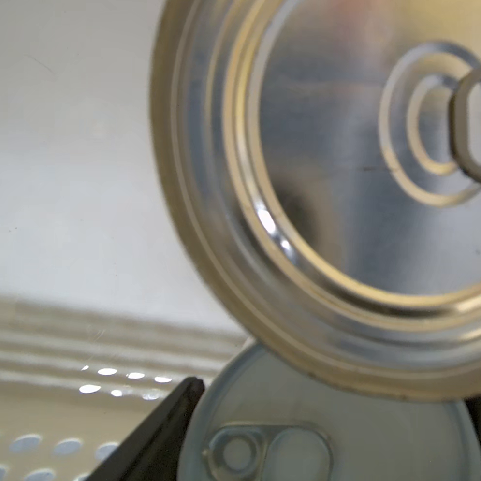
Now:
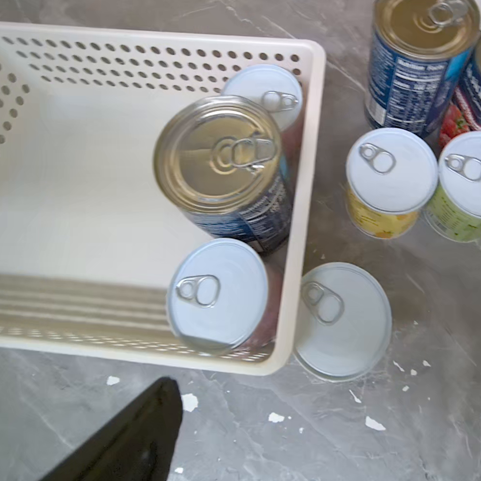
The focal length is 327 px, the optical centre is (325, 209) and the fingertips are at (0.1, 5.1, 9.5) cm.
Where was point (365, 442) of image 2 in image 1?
out of view
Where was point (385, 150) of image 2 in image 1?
out of view
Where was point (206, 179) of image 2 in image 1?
[369, 218]
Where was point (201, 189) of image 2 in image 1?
[353, 270]
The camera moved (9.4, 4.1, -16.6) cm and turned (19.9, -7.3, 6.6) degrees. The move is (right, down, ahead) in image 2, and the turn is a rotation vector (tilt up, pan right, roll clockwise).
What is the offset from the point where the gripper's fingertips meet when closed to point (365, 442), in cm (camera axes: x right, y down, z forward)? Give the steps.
In image 1: out of view, so can't triangulate
Depth ≈ 25.9 cm
Right of the camera ≈ 3.2 cm
Down from the camera ≈ 17.2 cm
From the fingertips = (right, down, depth) - fingertips = (3.2, 17.2, 25.9) - (0.1, 5.1, 9.5) = (3.1, 12.1, 16.4) cm
If I closed now, would that point be between the fingertips? no
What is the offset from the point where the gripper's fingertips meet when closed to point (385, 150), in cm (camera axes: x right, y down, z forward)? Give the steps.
In image 1: out of view, so can't triangulate
Depth ≈ 27.9 cm
Right of the camera ≈ 5.1 cm
Down from the camera ≈ -4.7 cm
From the fingertips = (right, down, depth) - fingertips = (5.1, -4.7, 27.9) - (0.1, 5.1, 9.5) = (5.0, -9.8, 18.4) cm
If I closed now, would that point be between the fingertips? no
